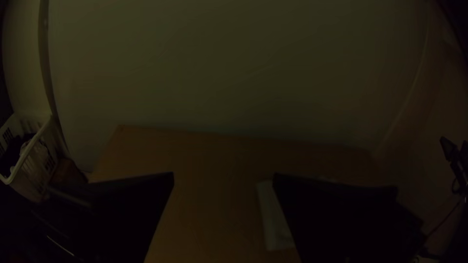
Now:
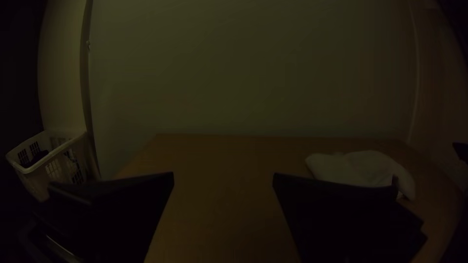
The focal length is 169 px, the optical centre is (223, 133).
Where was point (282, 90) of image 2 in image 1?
[251, 97]
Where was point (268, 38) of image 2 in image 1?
[248, 38]
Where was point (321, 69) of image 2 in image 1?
[301, 80]
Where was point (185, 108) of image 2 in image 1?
[144, 105]
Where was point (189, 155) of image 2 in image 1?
[147, 164]
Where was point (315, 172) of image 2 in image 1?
[260, 202]
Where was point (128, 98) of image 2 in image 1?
[88, 91]
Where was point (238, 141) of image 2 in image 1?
[196, 144]
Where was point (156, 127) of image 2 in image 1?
[117, 120]
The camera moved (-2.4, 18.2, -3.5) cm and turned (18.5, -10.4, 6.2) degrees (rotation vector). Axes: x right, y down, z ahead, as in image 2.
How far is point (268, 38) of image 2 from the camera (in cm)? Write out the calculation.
Same point in image 1: (248, 38)
Lens distortion: too large to triangulate
Estimated depth ≈ 46.6 cm
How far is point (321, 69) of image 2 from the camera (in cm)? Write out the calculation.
Same point in image 1: (301, 80)
Lens distortion: too large to triangulate
Estimated depth ≈ 49.5 cm
